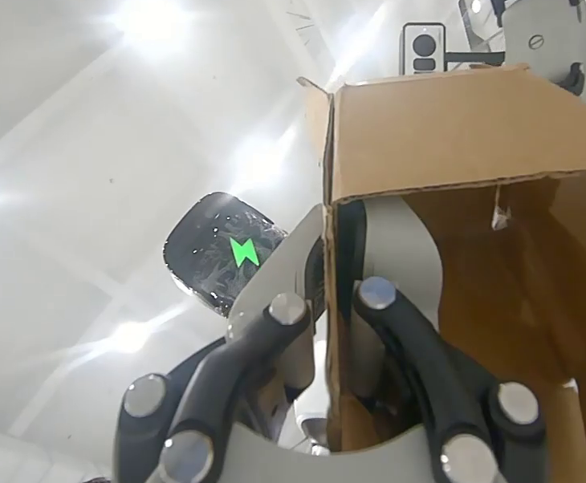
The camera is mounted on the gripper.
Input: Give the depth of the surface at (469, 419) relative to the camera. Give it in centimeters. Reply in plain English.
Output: The surface at (469, 419) has a depth from the camera of 6.3 cm.
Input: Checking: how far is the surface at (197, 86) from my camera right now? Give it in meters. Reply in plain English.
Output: The depth of the surface at (197, 86) is 3.438 m.
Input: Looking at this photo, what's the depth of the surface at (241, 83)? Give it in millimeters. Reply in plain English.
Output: The surface at (241, 83) is at a depth of 3609 mm.
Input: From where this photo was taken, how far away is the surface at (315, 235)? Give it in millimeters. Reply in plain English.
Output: Along the camera's viewing axis, the surface at (315, 235) is 109 mm out.
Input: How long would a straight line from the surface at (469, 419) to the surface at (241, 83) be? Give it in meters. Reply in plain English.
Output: Measured point to point, the surface at (469, 419) and the surface at (241, 83) are 3.909 m apart.
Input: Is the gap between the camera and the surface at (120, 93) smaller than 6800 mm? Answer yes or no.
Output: yes
